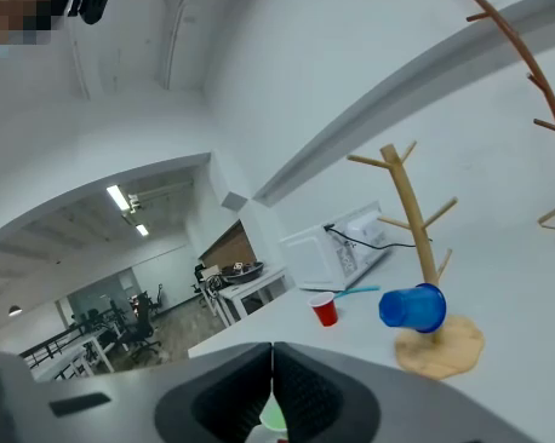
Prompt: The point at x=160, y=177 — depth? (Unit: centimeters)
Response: 336.1

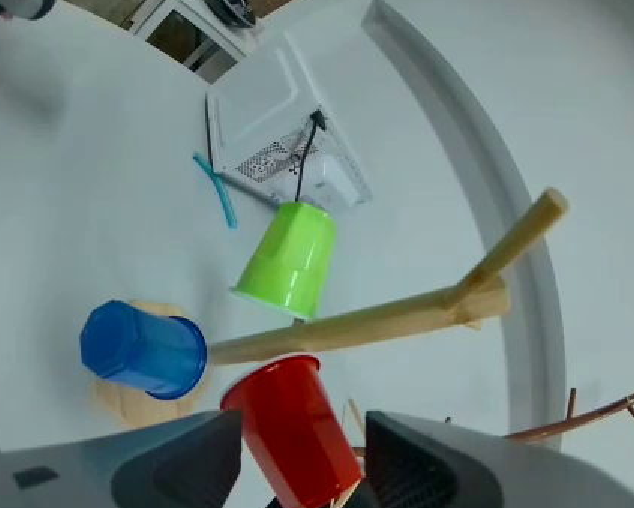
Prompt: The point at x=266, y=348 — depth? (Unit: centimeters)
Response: 14.2

